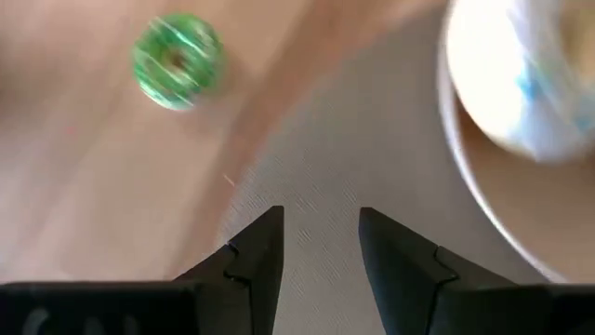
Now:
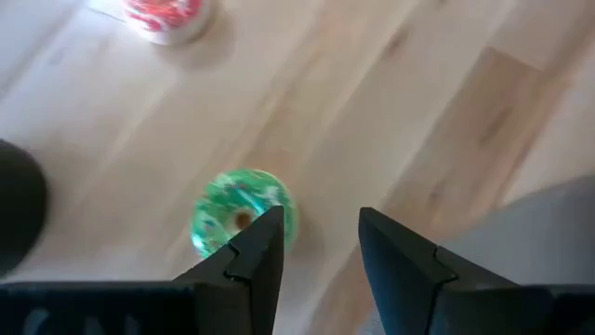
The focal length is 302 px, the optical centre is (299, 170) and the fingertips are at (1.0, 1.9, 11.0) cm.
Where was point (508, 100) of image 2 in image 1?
out of view
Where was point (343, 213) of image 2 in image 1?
[257, 45]
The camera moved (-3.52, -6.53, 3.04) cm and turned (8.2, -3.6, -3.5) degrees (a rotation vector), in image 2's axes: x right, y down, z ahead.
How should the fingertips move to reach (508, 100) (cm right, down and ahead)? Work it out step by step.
Match in image 1: out of view, so can't triangulate
Depth: about 15.9 cm
Right of the camera = (x - centre x) * depth / focal length = (508 - 299) * 15.9 / 302 = 11.0 cm
Down from the camera = (y - centre y) * depth / focal length = (100 - 170) * 15.9 / 302 = -3.7 cm
From the fingertips = (right, down, depth) - fingertips = (11.0, -3.7, 15.9) - (1.0, 1.9, 11.0) = (10.0, -5.6, 4.9) cm
Between the fingers? no
